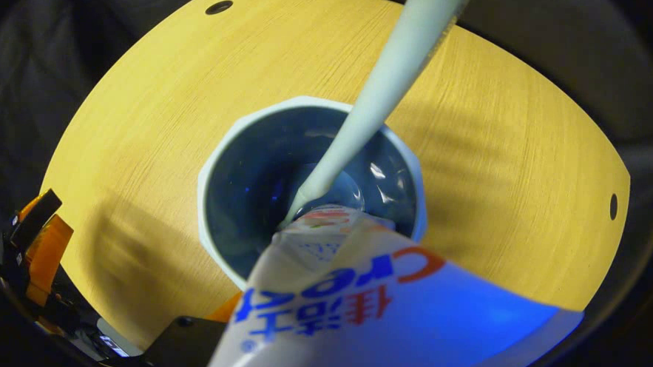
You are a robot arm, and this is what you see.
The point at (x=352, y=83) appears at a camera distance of 226 millimeters.
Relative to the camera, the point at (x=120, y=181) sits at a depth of 203 millimeters.
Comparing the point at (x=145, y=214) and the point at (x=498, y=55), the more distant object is the point at (x=498, y=55).
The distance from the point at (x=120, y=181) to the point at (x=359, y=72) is 314 millimeters.
